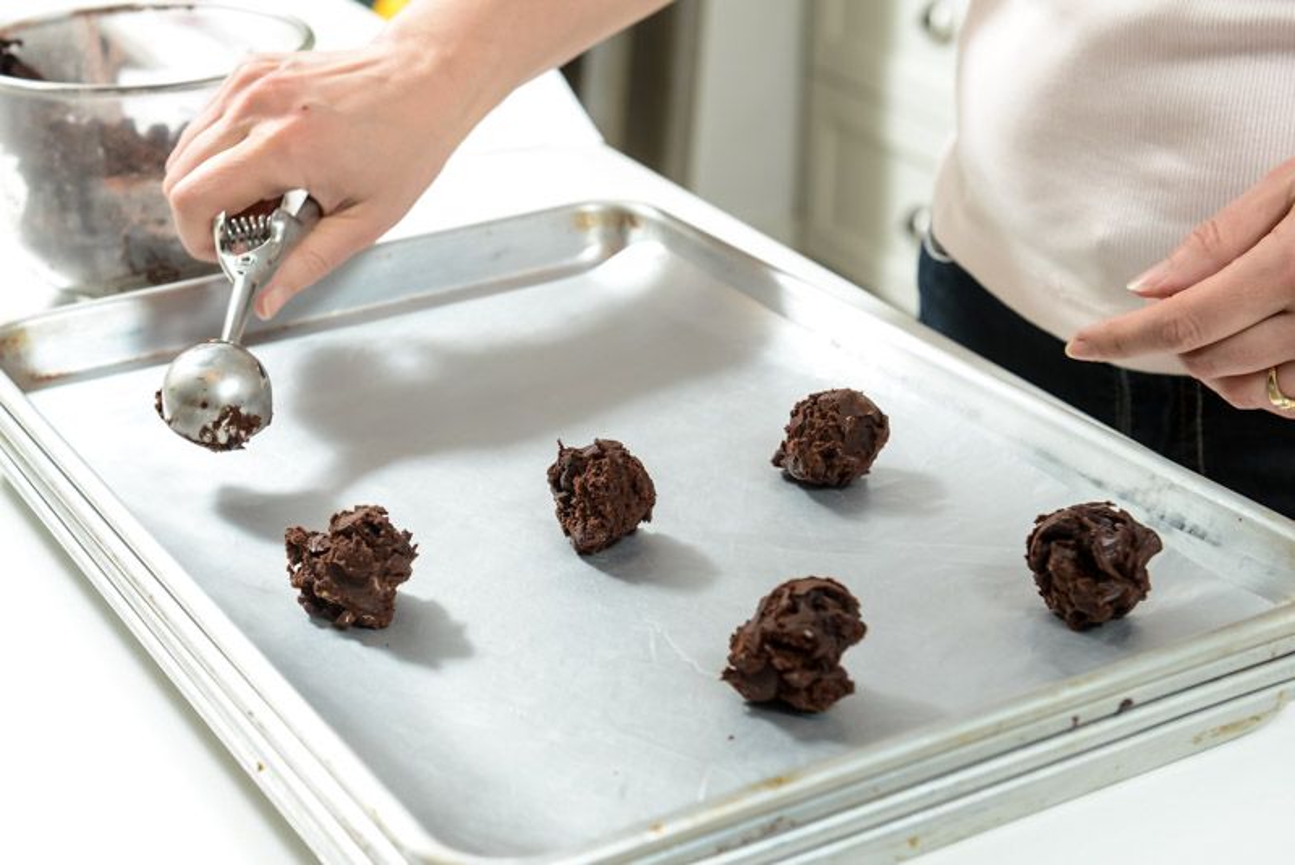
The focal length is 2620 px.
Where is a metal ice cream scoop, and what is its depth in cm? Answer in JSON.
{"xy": [222, 365], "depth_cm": 109.9}
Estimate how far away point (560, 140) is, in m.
1.50
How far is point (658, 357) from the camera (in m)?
1.20
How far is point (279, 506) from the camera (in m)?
1.07
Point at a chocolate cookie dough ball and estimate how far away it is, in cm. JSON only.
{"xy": [797, 645], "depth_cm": 92.3}
